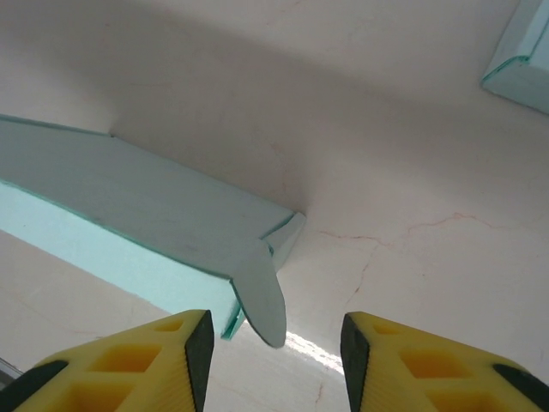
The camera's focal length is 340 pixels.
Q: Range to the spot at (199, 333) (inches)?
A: 3.1 inches
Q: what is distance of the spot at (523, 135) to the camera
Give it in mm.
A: 192 millimeters
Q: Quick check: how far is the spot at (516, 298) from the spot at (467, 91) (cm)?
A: 12.6 centimeters
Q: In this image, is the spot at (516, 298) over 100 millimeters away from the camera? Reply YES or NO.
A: YES
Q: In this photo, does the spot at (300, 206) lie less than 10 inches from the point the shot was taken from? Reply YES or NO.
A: YES
